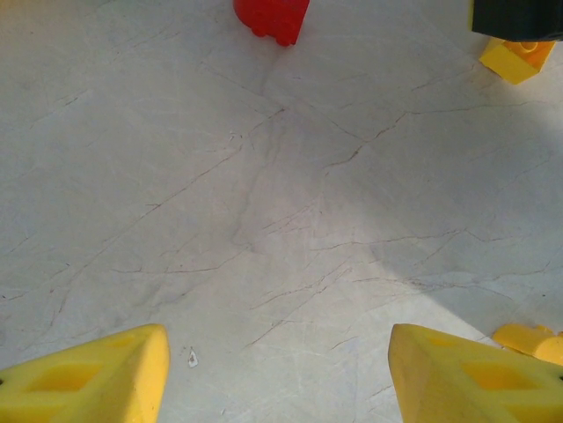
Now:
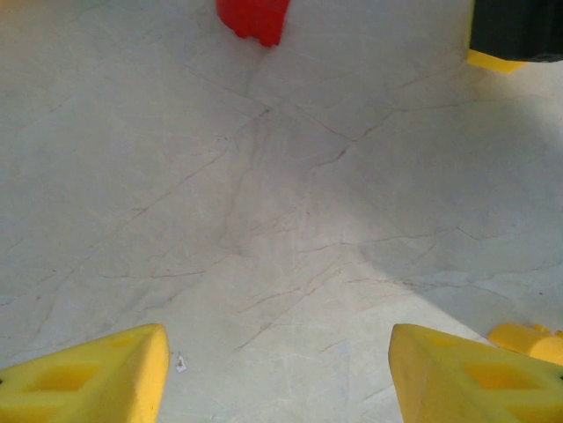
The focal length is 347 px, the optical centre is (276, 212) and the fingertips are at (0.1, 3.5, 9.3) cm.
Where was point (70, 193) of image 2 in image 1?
[85, 187]
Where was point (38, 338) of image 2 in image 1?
[50, 332]
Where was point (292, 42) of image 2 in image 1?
[308, 42]
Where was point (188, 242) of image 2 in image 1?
[202, 239]
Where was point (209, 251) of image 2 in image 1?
[223, 248]
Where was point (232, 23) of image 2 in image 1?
[250, 21]
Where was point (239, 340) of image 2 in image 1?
[251, 336]
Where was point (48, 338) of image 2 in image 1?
[61, 332]
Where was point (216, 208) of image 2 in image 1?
[230, 205]
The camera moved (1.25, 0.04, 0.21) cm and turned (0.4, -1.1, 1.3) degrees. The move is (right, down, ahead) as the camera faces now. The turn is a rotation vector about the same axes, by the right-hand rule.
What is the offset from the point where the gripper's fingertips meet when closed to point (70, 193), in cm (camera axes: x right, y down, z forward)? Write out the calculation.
Match in image 1: (85, 187)
Lens distortion: small
With the camera's turn undone = (85, 187) rotated by (-0.4, 1.1, -1.3) degrees = (93, 194)
Parallax in x = 93 - 70 = 23 px
Pixels from centre = 93 - 276 = -183 px
Depth = (focal length × move right - pixels from centre × move ahead) / parallax = (347 × 1.25 - (-183) × 0.21) / 23 = (433.75 - (-38.43)) / 23 = 472.18 / 23 = 20.5 cm
Right of the camera = (x - centre x) × depth / focal length = (70 - 276) × 20.5 / 347 = -12.2 cm
Down from the camera = (y - centre y) × depth / focal length = (193 - 212) × 20.5 / 347 = -1.1 cm
From the fingertips = (right, down, depth) - fingertips = (-12.2, -1.1, 20.5) - (0.1, 3.5, 9.3) = (-12.3, -4.6, 11.2) cm
Between the fingers? no
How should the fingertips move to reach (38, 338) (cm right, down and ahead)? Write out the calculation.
Match in image 1: (50, 332)
Lens distortion: small
With the camera's turn undone = (50, 332) rotated by (-0.4, 1.1, -1.3) degrees = (62, 338)
Parallax in x = 62 - 38 = 24 px
Pixels from centre = 62 - 276 = -214 px
Depth = (focal length × move right - pixels from centre × move ahead) / parallax = (347 × 1.25 - (-214) × 0.21) / 24 = (433.75 - (-44.94)) / 24 = 478.69 / 24 = 19.9 cm
Right of the camera ≈ -13.8 cm
Down from the camera ≈ 7.4 cm
From the fingertips = (right, down, depth) - fingertips = (-13.8, 7.4, 19.9) - (0.1, 3.5, 9.3) = (-13.9, 3.9, 10.6) cm
Between the fingers? no
